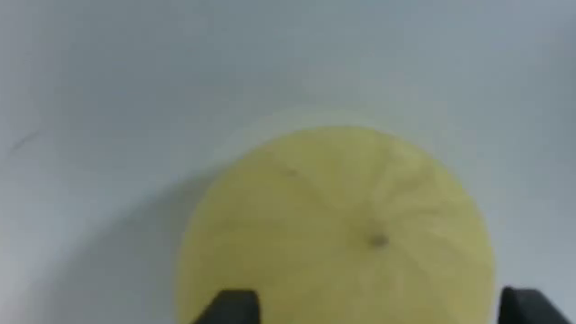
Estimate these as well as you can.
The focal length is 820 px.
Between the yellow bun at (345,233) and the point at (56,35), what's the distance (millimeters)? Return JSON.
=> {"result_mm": 62}
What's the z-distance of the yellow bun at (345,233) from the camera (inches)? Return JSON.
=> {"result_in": 5.4}
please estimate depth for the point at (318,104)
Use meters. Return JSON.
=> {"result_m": 0.159}
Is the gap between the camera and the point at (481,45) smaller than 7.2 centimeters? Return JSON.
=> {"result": false}
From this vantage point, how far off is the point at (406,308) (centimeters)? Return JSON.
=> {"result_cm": 13.5}
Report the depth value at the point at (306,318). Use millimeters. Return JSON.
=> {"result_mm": 134}
